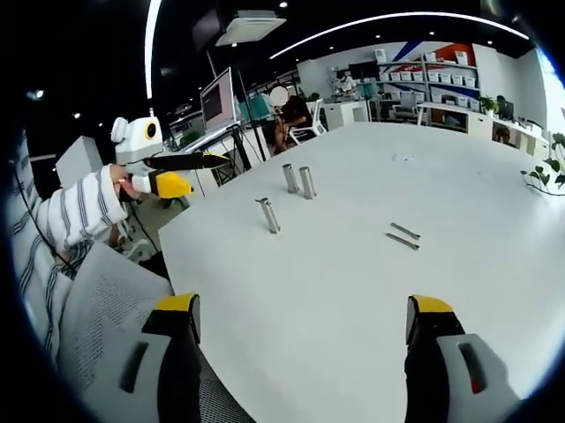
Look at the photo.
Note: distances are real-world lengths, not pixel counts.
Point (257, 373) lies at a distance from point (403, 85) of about 567.7 centimeters.
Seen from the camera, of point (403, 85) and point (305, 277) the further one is point (403, 85).
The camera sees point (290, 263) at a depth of 25.1 centimeters.
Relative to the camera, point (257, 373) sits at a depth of 13.4 centimeters.
